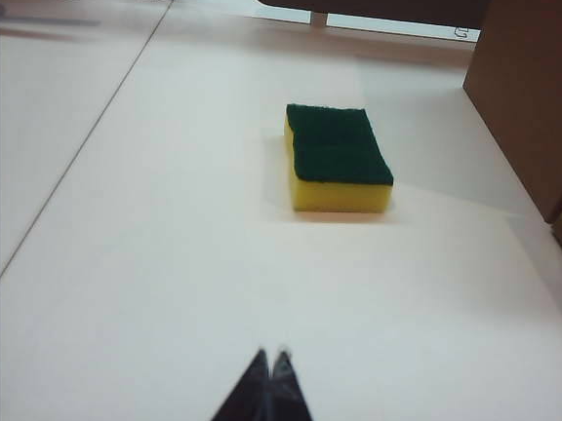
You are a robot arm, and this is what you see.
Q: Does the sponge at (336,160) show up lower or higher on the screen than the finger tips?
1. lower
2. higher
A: 2. higher
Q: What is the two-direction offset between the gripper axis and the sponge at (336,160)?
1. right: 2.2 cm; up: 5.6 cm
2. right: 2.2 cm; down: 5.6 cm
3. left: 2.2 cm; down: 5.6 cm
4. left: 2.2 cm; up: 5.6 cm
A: 2. right: 2.2 cm; down: 5.6 cm
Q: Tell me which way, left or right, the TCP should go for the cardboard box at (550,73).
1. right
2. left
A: 1. right
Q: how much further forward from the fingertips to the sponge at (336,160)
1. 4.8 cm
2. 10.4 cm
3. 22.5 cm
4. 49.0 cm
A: 3. 22.5 cm
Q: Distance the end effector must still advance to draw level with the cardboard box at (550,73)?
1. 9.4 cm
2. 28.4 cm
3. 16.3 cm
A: 2. 28.4 cm
